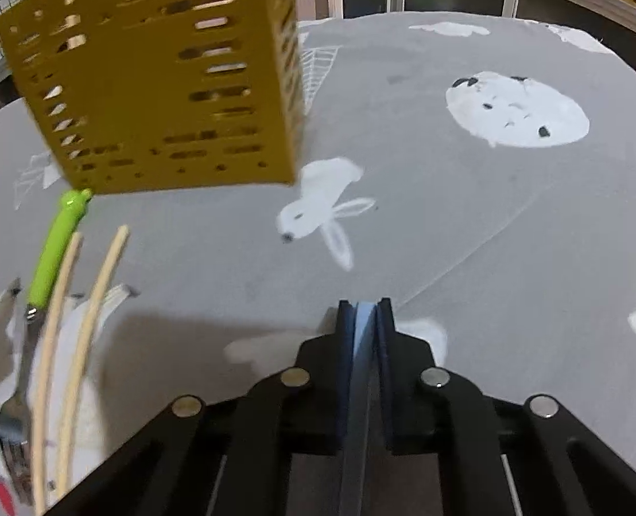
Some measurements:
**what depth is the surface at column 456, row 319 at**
12.5 cm

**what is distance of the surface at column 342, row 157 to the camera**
17.9 cm

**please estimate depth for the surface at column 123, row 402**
11.7 cm

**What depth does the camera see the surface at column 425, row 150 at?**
17.6 cm

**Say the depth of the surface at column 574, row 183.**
15.3 cm

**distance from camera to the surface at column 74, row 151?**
16.3 cm

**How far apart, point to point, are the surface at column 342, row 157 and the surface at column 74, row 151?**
15.6 cm

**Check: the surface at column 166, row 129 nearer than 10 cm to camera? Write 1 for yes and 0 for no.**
0

